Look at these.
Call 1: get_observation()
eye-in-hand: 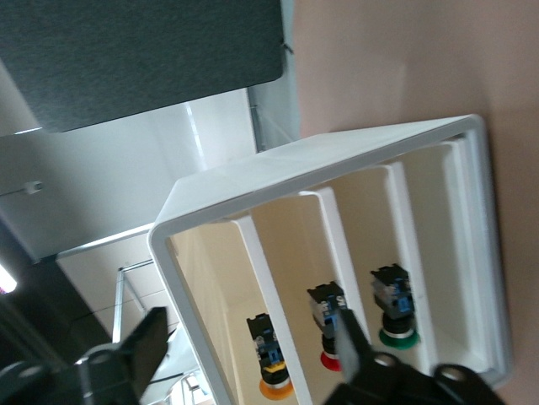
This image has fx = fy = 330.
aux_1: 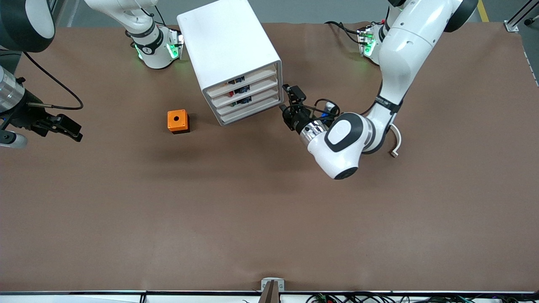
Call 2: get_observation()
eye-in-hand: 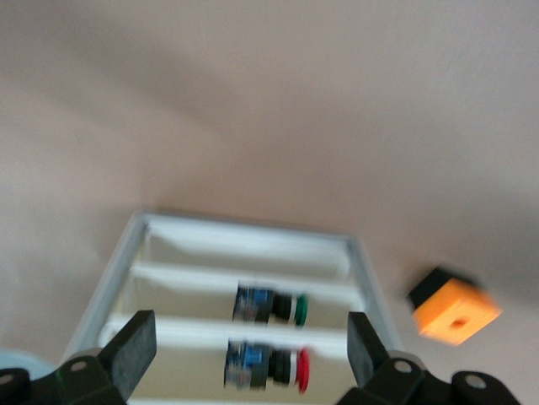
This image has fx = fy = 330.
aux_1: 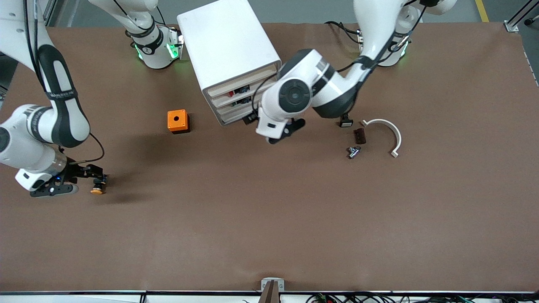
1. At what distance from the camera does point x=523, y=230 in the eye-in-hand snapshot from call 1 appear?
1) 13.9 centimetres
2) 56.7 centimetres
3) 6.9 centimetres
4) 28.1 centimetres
4)
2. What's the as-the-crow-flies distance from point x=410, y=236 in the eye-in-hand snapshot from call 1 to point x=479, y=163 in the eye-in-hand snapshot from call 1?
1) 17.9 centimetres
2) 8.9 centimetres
2)
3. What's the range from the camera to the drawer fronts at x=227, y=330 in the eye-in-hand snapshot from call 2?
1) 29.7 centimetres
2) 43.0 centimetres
1)
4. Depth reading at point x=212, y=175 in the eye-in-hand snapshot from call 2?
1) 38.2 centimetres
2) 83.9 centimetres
1)
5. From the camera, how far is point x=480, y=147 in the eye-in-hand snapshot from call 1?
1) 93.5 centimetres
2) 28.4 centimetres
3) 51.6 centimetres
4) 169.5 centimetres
2)
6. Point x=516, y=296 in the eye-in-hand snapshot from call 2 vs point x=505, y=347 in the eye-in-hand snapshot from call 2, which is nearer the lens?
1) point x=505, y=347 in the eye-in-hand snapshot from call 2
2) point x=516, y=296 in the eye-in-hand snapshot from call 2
2)
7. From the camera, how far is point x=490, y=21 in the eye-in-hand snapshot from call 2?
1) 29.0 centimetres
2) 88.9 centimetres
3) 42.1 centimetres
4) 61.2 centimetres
1)
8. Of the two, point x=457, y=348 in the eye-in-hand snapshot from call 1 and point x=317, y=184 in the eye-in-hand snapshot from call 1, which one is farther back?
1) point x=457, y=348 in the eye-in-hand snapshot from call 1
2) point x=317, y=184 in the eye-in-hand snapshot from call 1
1)
